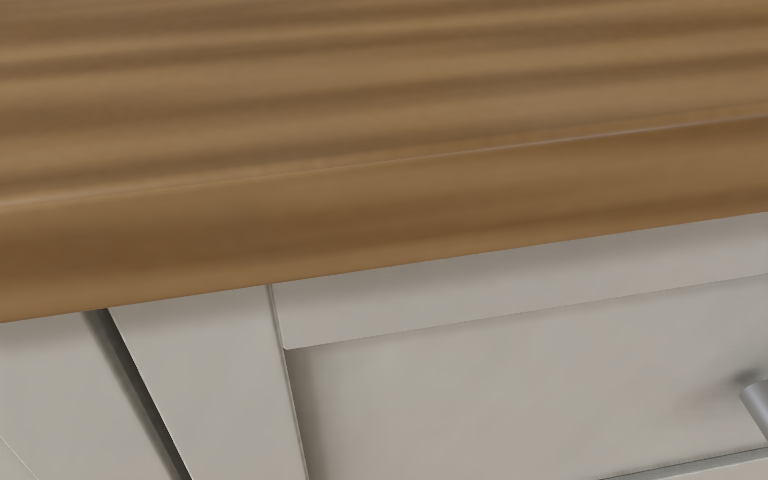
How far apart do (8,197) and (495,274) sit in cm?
8.9

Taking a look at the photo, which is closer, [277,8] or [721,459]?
[277,8]

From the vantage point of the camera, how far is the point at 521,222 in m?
0.109

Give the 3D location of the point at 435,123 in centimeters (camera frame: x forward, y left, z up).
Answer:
(9.9, -0.8, 1.8)

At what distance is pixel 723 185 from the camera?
0.368 ft

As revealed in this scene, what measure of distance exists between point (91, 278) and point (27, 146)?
0.070 feet

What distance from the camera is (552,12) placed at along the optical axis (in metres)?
0.124

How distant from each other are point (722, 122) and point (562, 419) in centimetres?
12.3

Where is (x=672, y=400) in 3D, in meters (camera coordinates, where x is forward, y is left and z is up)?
(0.206, -0.091, -0.050)

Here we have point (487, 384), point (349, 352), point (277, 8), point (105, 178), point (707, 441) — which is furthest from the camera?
point (707, 441)

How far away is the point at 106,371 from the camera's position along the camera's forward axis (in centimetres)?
13.4

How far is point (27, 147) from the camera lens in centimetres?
9.6

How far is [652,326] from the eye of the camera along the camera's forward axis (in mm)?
172

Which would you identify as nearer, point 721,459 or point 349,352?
point 349,352

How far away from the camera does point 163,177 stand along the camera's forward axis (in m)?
0.091

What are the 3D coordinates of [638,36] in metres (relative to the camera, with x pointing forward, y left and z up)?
(0.117, -0.046, 0.037)

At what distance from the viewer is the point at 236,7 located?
126 millimetres

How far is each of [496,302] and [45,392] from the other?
0.316 ft

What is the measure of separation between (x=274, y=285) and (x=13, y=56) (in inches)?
2.38

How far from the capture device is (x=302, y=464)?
17.9 centimetres

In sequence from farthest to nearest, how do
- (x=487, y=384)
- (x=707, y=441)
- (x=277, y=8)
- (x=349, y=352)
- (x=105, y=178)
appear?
(x=707, y=441) → (x=487, y=384) → (x=349, y=352) → (x=277, y=8) → (x=105, y=178)

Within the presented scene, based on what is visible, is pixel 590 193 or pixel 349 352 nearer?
pixel 590 193

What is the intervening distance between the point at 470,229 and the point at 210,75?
1.98 inches
